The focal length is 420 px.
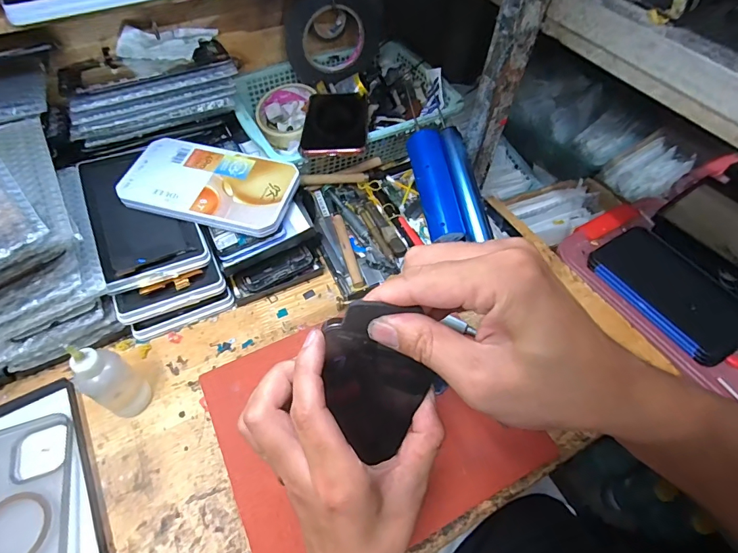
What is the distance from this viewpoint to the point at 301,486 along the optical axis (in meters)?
0.229

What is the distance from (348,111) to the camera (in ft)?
1.996

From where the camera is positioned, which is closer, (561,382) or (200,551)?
(561,382)

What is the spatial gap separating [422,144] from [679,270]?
32.3cm

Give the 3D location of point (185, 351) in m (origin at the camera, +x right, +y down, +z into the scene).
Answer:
(-0.179, 0.073, 0.398)

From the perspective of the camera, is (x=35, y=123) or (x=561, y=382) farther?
(x=35, y=123)

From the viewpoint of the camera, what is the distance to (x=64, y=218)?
0.313 m

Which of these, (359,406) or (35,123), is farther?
(35,123)

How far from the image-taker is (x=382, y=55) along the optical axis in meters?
0.607

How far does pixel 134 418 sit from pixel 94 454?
39 mm

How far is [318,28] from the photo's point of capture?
0.530 metres

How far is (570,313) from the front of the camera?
0.187m

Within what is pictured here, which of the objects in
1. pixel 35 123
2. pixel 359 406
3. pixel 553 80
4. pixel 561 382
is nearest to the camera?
pixel 561 382

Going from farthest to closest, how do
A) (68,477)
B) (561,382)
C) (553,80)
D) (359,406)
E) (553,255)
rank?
(553,80) > (553,255) > (68,477) > (359,406) > (561,382)

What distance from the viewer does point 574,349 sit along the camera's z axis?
182 millimetres

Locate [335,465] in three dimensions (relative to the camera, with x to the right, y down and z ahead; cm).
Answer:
(-1.8, 10.0, 22.0)

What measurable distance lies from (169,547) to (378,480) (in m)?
0.187

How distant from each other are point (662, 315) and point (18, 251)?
0.591 meters

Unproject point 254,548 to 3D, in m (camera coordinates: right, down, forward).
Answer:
(-0.085, 0.201, 0.305)

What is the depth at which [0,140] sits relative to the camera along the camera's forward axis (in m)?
0.348

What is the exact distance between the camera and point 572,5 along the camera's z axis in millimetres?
356

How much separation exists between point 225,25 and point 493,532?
68.9cm

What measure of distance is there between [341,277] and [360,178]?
0.140 m
